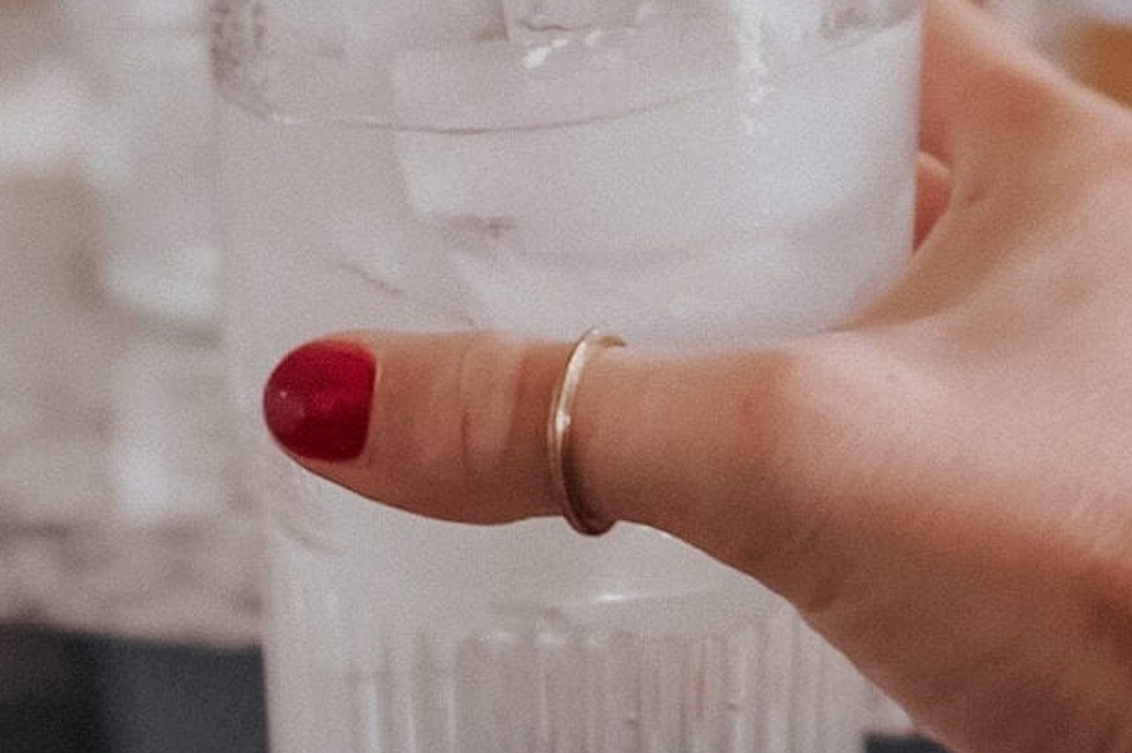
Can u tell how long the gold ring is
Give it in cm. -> 2.0cm
